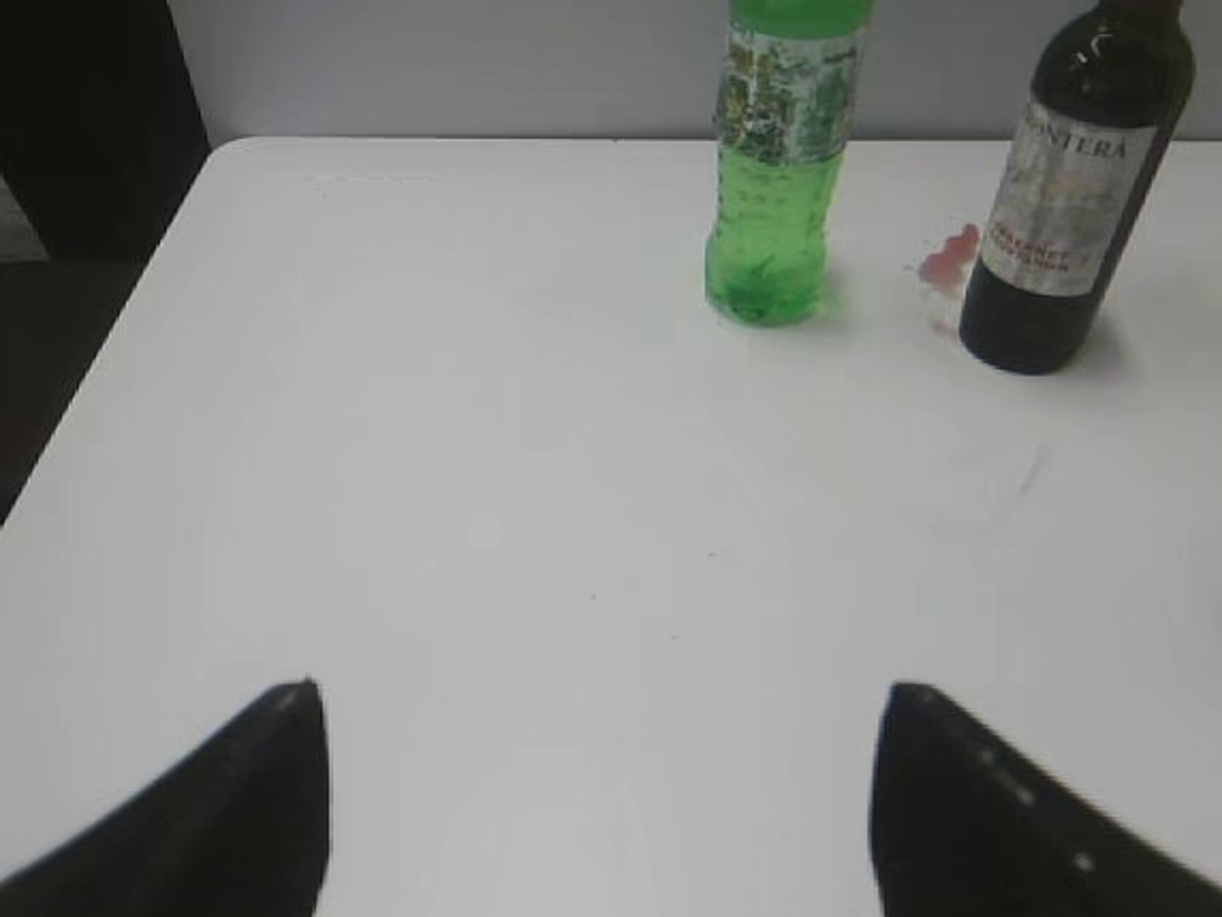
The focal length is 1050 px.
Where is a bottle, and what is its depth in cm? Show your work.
Position in the image: (1069, 195)
Edge pixels: (1009, 151), (1141, 207)
Apparent span = √((1141 - 1009)² + (207 - 151)²) = 143 px
True span ≈ 5.7 cm
Depth = focal length × true span / apparent span = 1050 × 5.7 / 143 = 41.9 cm
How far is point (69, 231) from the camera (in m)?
1.06
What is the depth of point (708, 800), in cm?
35.6
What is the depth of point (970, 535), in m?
0.43
